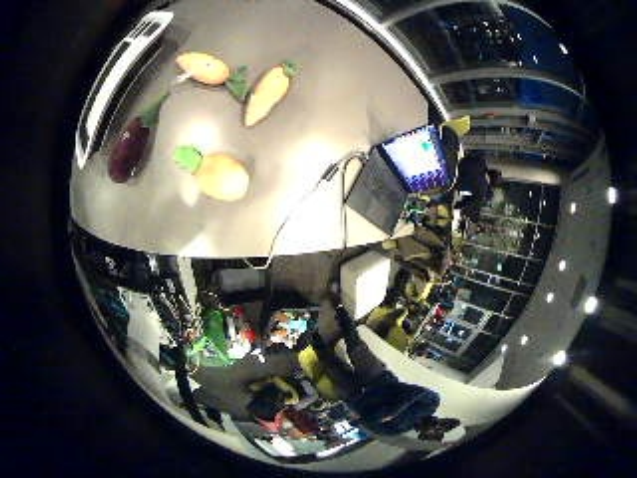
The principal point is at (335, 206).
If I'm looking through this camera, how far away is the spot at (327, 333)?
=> 1.472 metres
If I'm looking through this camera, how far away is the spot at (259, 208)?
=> 0.339 metres
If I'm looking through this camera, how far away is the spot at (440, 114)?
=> 2.207 metres
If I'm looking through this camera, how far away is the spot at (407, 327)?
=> 2.482 metres
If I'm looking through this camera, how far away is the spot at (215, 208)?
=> 0.274 metres
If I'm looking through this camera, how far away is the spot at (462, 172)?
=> 1.160 metres
